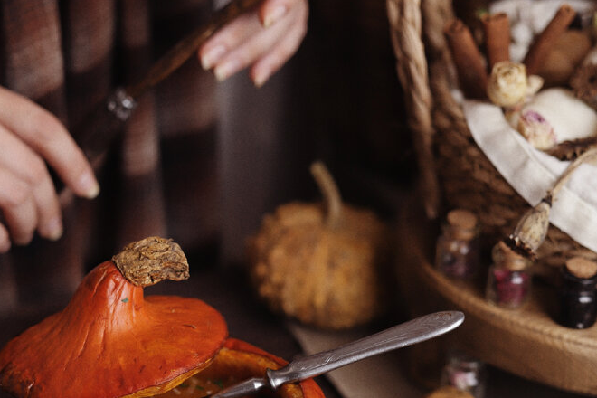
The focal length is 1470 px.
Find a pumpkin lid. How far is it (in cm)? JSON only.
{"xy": [114, 336], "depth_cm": 72.3}
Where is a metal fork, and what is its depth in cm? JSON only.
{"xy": [274, 380], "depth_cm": 72.8}
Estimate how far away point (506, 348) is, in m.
0.87
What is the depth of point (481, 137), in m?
0.89
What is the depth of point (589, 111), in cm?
91.2
